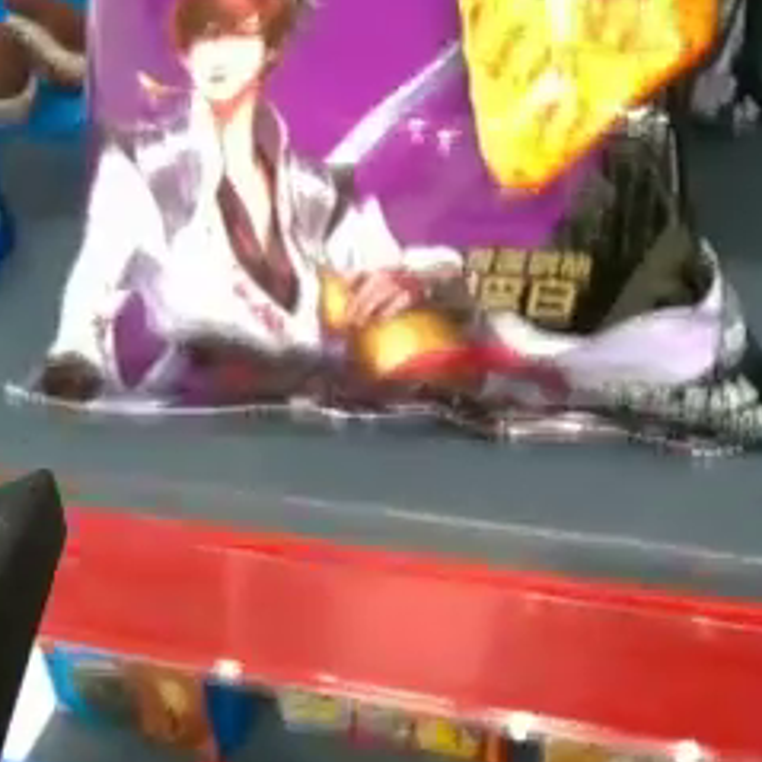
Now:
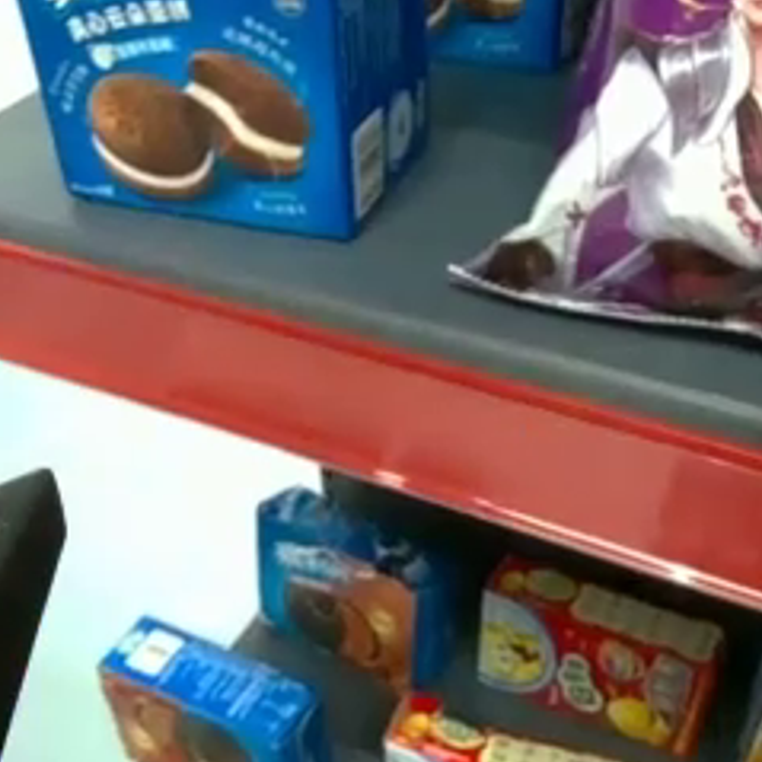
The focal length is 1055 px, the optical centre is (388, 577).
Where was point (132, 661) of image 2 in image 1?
out of view
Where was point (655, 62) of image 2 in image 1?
[132, 153]
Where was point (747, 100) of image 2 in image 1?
[224, 184]
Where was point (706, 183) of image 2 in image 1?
[207, 274]
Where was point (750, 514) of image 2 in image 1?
[332, 607]
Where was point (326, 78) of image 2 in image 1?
out of view
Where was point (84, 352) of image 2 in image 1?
out of view
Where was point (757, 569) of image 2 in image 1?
[354, 660]
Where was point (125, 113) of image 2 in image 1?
out of view
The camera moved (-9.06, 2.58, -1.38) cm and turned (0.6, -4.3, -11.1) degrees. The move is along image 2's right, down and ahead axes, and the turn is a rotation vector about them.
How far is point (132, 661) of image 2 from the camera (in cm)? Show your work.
Same point in image 1: out of view, so can't triangulate
Depth ≈ 60.2 cm
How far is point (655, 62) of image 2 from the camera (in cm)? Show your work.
Same point in image 1: (132, 153)
Lens distortion: small
With the camera's turn undone = (132, 153) rotated by (-0.6, 4.3, 11.1) degrees = (298, 138)
Disparity in x = 298 − 655 = -357 px
Pixels from centre = 298 − 388 = -90 px
Depth = (focal length × move right − pixels from centre × move ahead) ÷ disparity = (1055 × (-9.06) − (-90) × (-1.38)) ÷ (-357) = (-9558.3 − 124.2) ÷ (-357) = -9682.5 ÷ (-357) = 27.1 cm
